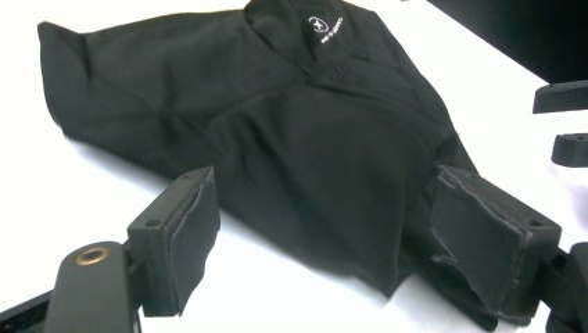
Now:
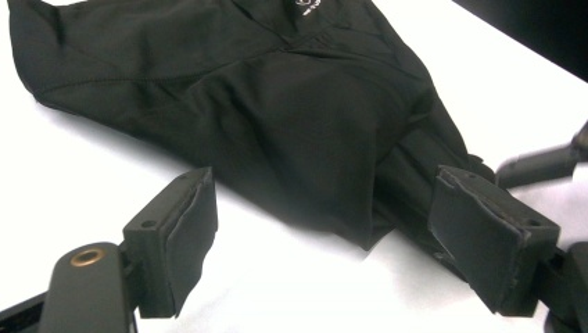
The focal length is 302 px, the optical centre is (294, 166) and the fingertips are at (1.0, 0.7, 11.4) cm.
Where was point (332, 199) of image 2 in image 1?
[355, 243]
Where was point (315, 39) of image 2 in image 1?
[334, 70]
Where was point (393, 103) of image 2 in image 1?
[416, 148]
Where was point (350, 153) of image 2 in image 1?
[374, 199]
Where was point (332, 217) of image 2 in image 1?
[354, 260]
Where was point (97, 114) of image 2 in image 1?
[125, 150]
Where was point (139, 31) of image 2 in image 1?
[163, 60]
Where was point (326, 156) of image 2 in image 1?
[350, 200]
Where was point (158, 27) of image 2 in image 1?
[182, 56]
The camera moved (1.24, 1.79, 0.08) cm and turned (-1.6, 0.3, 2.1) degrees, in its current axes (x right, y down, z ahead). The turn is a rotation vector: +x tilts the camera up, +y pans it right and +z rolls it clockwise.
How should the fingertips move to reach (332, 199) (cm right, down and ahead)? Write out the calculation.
Same point in image 1: (355, 243)
Lens distortion: small
Corrected for the turn = (355, 243) rotated by (1.6, -0.3, -2.1) degrees = (356, 232)
Parallax in y = 232 - 199 = 33 px
Pixels from centre = 232 - 166 = 66 px
Depth = (focal length · move down - pixels from centre · move ahead) / parallax = (302 · 1.79 - 66 · 0.08) / 33 = (540.58 - 5.28) / 33 = 535.3 / 33 = 16.2 cm
Right of the camera = (x - centre x) · depth / focal length = (332 - 294) · 16.2 / 302 = 2.0 cm
Down from the camera = (y - centre y) · depth / focal length = (199 - 166) · 16.2 / 302 = 1.8 cm
Offset = (right, down, depth) - fingertips = (2.0, 1.8, 16.2) - (1.0, 0.7, 11.4) = (1.0, 1.1, 4.8) cm
If I closed now, would that point be between the fingertips? no
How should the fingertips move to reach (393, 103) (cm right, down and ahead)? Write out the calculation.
Same point in image 1: (416, 148)
Lens distortion: small
Corrected for the turn = (416, 148) rotated by (1.6, -0.3, -2.1) degrees = (414, 135)
Parallax in y = 135 - 103 = 32 px
Pixels from centre = 135 - 166 = -31 px
Depth = (focal length · move down - pixels from centre · move ahead) / parallax = (302 · 1.79 - (-31) · 0.08) / 32 = (540.58 - (-2.48)) / 32 = 543.06 / 32 = 17.0 cm
Right of the camera = (x - centre x) · depth / focal length = (393 - 294) · 17.0 / 302 = 5.6 cm
Down from the camera = (y - centre y) · depth / focal length = (103 - 166) · 17.0 / 302 = -3.5 cm
Offset = (right, down, depth) - fingertips = (5.6, -3.5, 17.0) - (1.0, 0.7, 11.4) = (4.6, -4.2, 5.6) cm
If I closed now, would that point be between the fingertips? no
